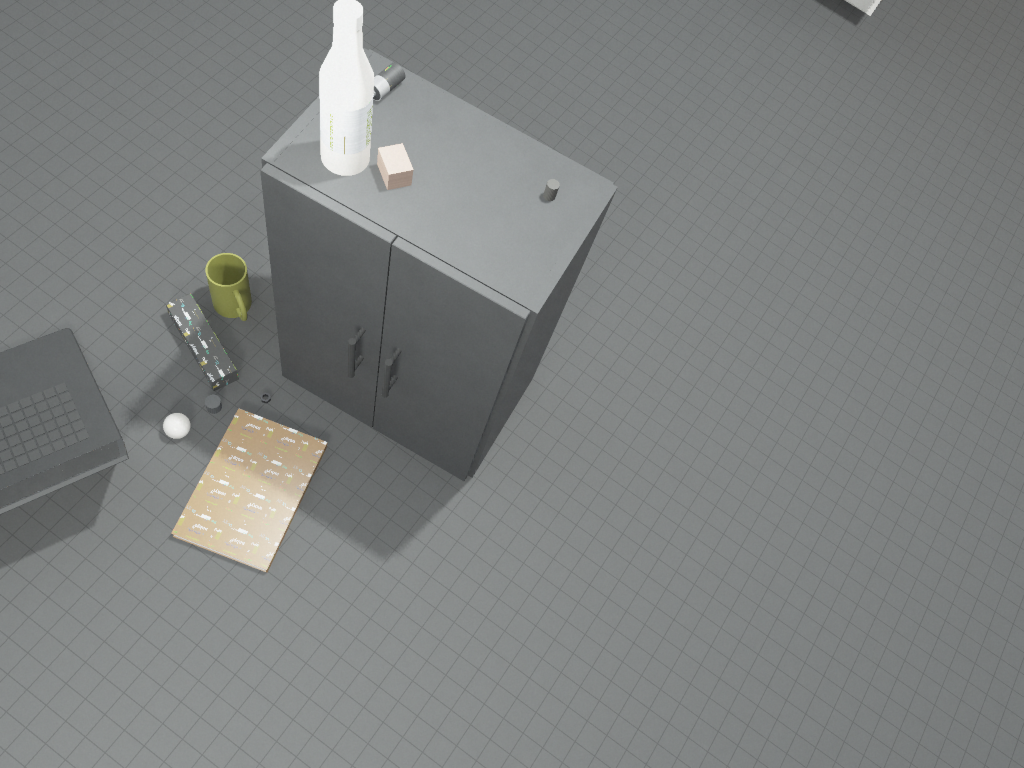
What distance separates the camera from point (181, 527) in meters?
1.455

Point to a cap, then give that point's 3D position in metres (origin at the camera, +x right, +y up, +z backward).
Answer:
[551, 190], at (0.049, 0.242, -1.149)

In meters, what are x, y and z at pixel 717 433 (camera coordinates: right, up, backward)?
(0.385, -0.093, -1.721)

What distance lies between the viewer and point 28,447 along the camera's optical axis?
1.473m

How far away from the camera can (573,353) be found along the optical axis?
1.742m

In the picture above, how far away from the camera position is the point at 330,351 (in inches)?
56.38

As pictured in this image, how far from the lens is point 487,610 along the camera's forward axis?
1.502 metres

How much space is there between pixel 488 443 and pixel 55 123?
106.0cm

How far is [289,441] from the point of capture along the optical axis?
1548mm

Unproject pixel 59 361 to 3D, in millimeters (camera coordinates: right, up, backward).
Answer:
(-762, 38, -1546)

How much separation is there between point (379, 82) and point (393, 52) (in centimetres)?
89.1

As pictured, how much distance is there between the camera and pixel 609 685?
1.484m

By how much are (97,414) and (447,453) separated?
0.582 metres

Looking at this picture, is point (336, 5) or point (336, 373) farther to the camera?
point (336, 373)

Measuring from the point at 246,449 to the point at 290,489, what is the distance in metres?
0.102

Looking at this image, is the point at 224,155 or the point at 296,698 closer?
the point at 296,698

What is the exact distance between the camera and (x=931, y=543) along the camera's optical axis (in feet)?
5.575

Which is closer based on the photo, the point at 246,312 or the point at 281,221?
the point at 281,221

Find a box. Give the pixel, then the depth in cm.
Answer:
(202, 342), 157.7 cm
